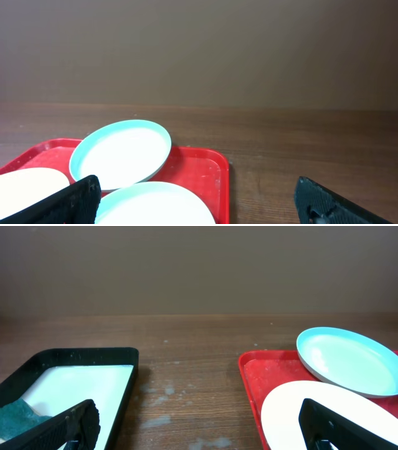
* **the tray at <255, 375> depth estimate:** 37 centimeters
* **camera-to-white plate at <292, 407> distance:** 30 centimeters
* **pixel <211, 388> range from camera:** 34 centimeters
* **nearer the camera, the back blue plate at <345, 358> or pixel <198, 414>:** Pixel <198, 414>
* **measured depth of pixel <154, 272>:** 55 centimeters
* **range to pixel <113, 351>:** 37 centimeters
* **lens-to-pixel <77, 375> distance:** 36 centimeters
